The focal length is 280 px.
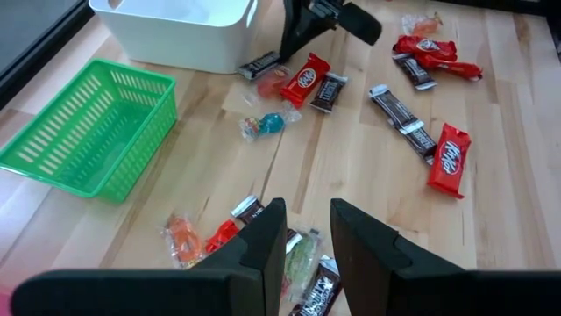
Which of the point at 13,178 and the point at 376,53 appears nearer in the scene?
the point at 13,178

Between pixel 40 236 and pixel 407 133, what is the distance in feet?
1.352

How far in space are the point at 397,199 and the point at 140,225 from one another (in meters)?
0.271

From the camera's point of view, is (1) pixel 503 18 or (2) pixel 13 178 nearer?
(2) pixel 13 178

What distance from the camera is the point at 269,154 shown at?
0.332 meters

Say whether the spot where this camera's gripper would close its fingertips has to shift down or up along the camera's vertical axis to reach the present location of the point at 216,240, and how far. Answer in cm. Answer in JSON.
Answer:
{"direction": "down", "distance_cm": 5.8}

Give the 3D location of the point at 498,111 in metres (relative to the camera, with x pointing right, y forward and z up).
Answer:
(0.284, 0.371, 0.065)

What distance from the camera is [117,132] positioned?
0.344 meters

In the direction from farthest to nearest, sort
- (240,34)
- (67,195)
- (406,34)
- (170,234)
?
(406,34) > (240,34) > (67,195) > (170,234)

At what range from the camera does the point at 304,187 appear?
0.312m

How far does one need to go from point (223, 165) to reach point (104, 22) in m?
0.237

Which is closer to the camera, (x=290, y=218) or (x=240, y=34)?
(x=290, y=218)

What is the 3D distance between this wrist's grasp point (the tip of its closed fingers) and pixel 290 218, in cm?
18.9

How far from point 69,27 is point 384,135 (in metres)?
0.486

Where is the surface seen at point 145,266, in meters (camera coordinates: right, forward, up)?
(-0.131, 0.269, -0.101)

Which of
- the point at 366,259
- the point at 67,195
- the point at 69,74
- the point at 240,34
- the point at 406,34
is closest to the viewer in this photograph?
the point at 366,259

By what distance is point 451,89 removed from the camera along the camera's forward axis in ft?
1.274

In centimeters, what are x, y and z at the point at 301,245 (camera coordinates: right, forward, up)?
(1.8, 27.5, -8.2)

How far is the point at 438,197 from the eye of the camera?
0.308 metres

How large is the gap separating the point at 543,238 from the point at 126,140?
0.470 m

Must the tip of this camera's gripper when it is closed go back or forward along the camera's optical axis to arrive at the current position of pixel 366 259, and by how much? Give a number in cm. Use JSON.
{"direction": "back", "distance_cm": 3.9}

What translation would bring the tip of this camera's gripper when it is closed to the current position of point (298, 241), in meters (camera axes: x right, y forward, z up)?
(0.005, 0.165, -0.059)

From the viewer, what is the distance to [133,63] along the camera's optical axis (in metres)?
0.403

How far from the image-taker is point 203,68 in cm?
38.4

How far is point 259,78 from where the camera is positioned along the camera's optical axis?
39.2 centimetres

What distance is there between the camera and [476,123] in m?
0.359
